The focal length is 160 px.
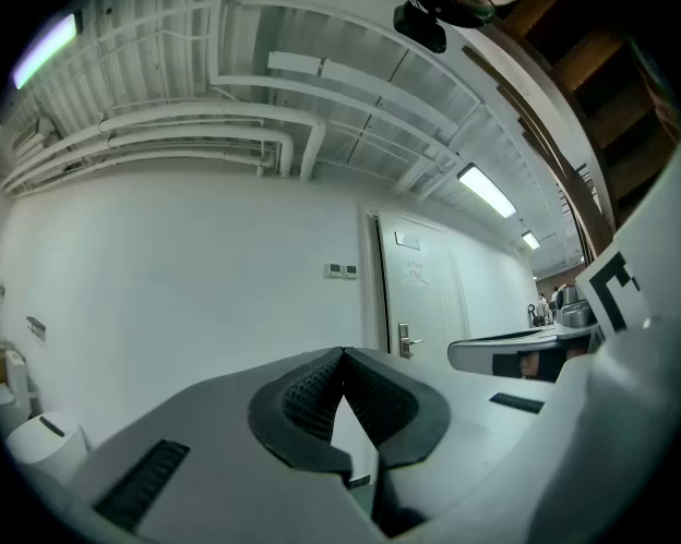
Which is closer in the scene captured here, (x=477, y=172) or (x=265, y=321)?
(x=265, y=321)

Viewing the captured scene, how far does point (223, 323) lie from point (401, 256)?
1.298m

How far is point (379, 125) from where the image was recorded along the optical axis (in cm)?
112.9

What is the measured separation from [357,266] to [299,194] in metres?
0.729

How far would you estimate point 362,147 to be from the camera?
1.363 meters

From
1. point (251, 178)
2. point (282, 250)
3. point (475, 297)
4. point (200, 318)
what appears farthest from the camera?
point (475, 297)

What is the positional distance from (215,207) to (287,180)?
0.600 metres

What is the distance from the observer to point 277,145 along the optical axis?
3.232 feet

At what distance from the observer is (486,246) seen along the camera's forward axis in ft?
7.199

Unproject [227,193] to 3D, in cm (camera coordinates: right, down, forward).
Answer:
(-83.3, -57.7, 100.8)

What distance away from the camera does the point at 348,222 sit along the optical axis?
1.280m

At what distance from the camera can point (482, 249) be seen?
210.4 cm

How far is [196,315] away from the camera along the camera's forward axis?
2.397 ft

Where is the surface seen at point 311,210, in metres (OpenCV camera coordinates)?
(-0.221, -0.466, 1.198)

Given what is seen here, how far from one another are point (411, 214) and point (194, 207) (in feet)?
6.299

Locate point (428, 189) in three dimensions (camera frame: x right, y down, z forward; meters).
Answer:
(1.010, -0.956, 1.642)

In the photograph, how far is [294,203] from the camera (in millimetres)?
1168

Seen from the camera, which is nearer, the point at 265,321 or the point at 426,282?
the point at 265,321

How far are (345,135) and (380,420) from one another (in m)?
1.757

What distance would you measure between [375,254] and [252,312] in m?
0.950

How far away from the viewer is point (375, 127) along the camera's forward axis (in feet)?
3.739

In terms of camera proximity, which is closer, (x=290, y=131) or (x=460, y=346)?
(x=460, y=346)

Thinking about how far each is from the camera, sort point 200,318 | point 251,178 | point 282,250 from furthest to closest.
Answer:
point 251,178, point 282,250, point 200,318
